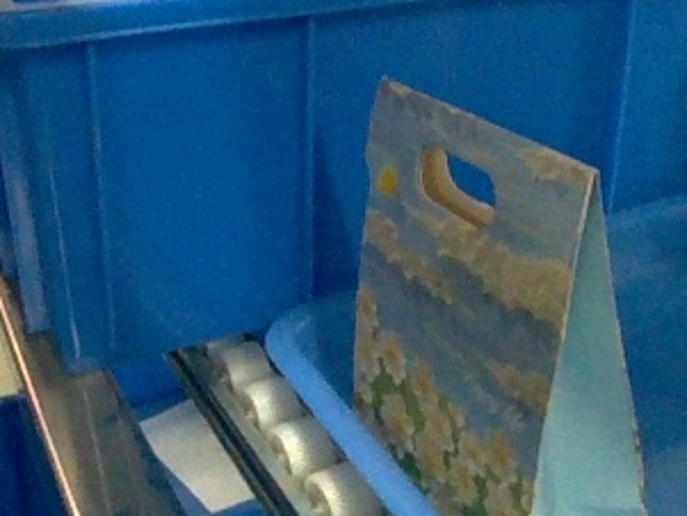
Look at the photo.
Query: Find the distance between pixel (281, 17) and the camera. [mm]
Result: 398 mm
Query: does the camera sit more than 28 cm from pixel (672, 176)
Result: yep
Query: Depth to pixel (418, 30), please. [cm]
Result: 44 cm
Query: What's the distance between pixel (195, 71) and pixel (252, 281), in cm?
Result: 11 cm
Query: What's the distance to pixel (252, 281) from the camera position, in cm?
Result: 45 cm
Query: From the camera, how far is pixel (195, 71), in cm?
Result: 39 cm
